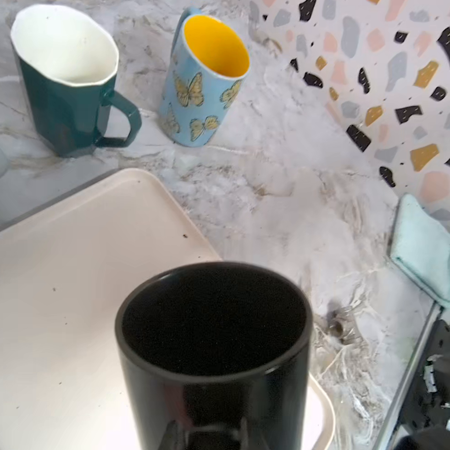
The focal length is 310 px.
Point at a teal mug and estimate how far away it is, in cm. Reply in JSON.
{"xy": [65, 49], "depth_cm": 29.3}
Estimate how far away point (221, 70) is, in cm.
38.4
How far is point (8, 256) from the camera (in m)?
0.292
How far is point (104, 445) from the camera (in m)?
0.276
